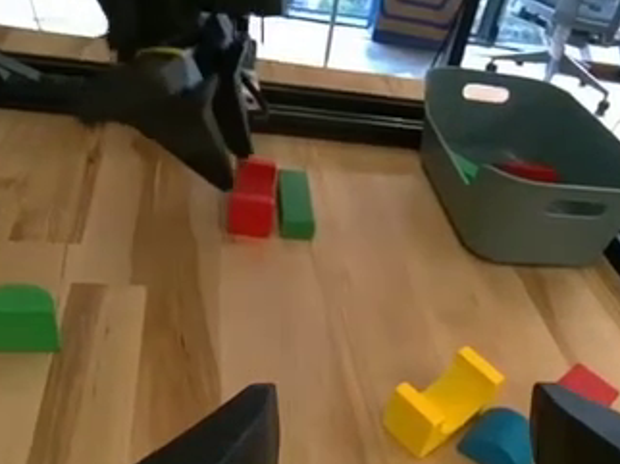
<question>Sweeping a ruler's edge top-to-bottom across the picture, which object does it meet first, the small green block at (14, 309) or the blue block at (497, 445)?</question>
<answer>The small green block</answer>
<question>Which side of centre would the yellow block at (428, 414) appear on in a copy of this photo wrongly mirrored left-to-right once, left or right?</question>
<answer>Left</answer>
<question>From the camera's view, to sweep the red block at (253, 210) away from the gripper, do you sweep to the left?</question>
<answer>Yes</answer>
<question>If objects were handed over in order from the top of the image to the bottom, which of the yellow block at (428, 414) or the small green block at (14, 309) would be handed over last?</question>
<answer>The yellow block</answer>
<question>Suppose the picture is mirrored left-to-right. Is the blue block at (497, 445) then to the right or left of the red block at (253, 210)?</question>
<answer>Left</answer>
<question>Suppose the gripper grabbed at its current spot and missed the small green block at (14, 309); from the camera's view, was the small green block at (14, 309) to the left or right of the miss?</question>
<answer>Left</answer>
